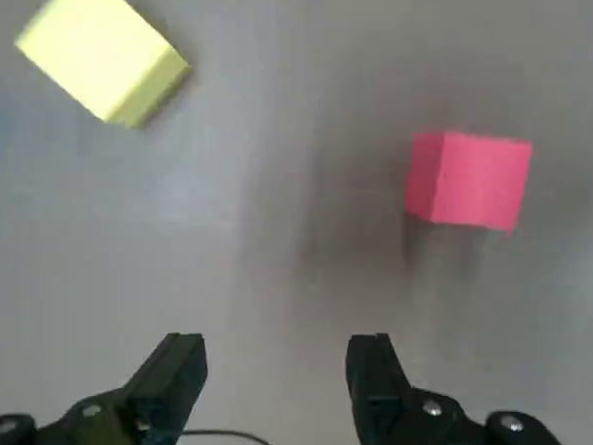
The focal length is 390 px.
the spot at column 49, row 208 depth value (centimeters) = 30
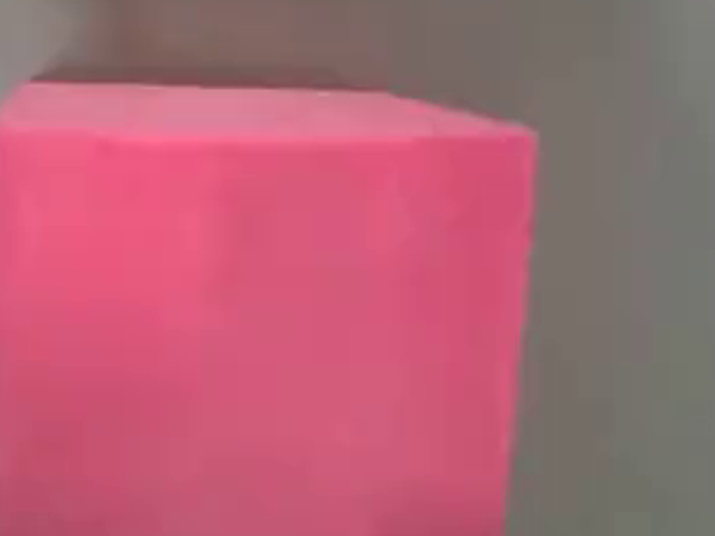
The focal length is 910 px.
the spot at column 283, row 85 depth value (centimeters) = 15
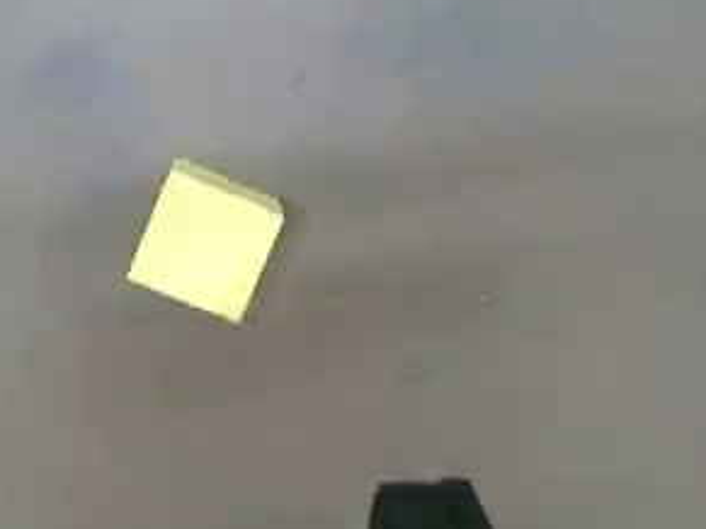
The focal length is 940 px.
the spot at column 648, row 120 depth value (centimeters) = 55
